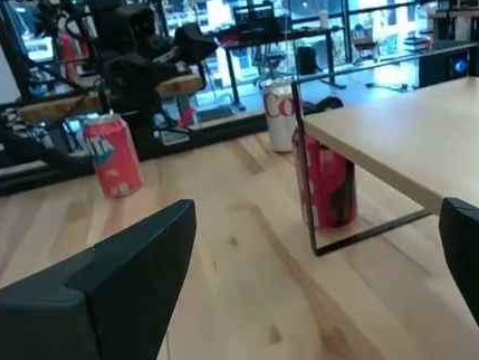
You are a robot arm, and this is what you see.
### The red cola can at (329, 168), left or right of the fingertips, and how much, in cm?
right: 2.8

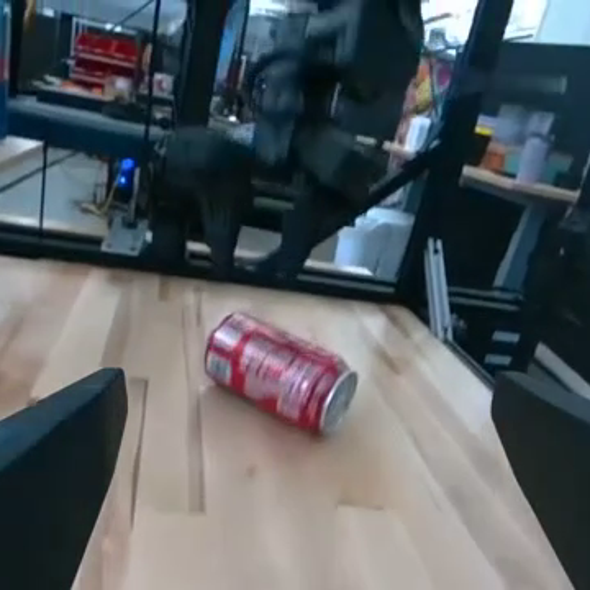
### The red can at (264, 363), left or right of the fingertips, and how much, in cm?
left: 1.1

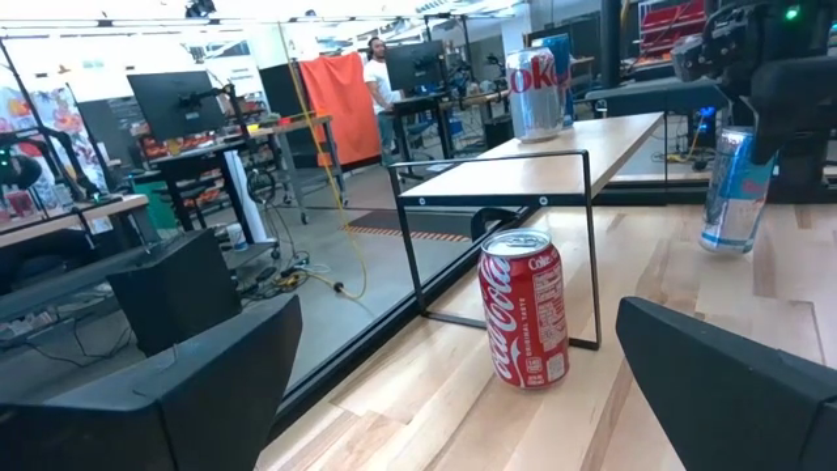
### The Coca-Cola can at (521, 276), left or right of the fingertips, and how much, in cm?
right: 6.1

